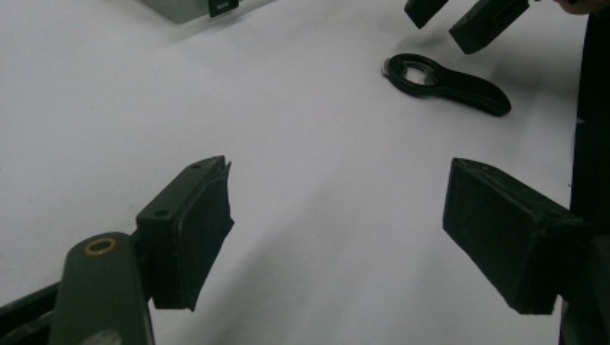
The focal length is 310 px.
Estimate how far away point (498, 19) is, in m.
0.19
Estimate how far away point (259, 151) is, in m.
0.17
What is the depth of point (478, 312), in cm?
14.0
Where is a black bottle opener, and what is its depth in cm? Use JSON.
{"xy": [456, 85], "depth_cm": 23.1}
